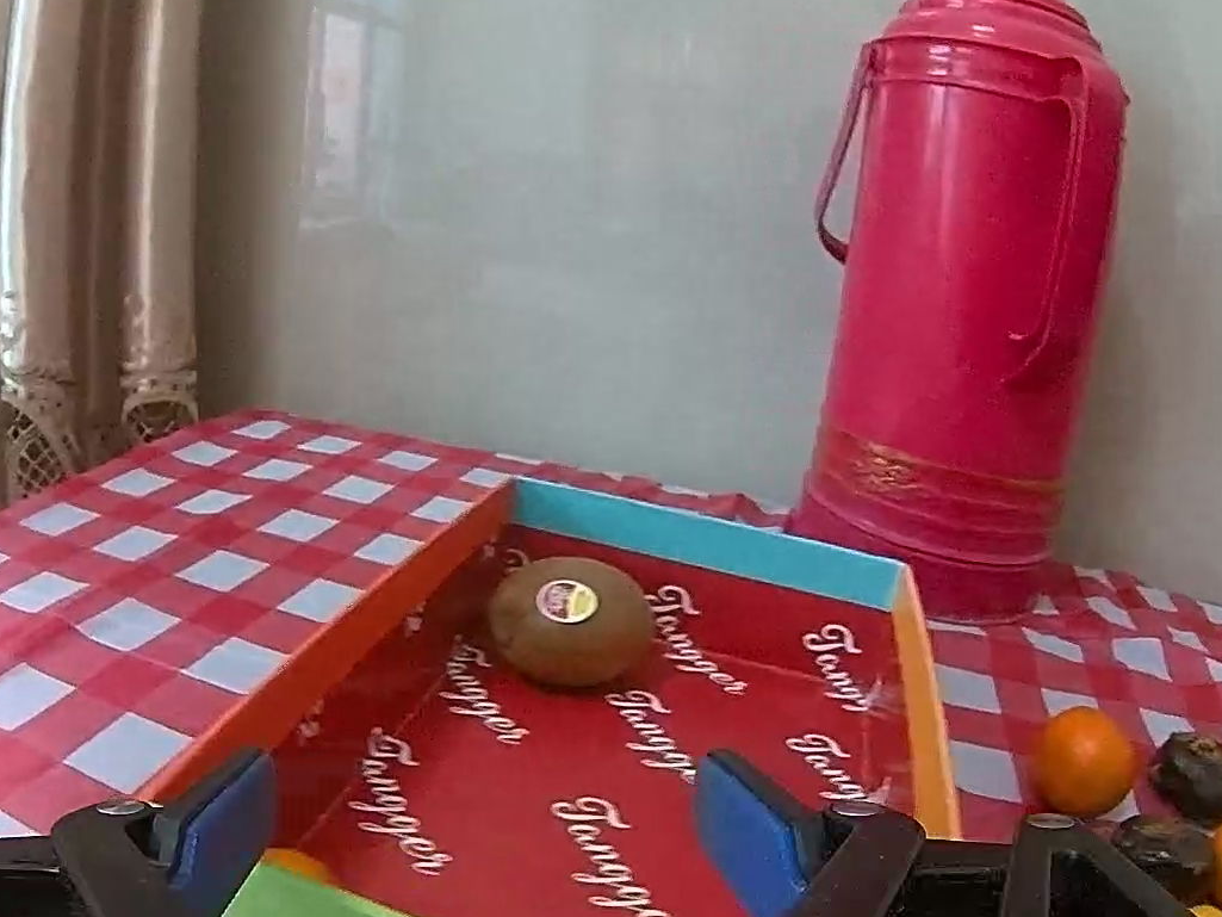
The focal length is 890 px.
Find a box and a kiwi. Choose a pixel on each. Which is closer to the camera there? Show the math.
Box: at (503, 837), depth ≈ 25.3 cm
Kiwi: at (570, 621), depth ≈ 31.0 cm
Depths: 25.3 < 31.0
Answer: box
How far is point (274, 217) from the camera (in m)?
0.65
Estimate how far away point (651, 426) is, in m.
0.60
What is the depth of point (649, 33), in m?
0.51
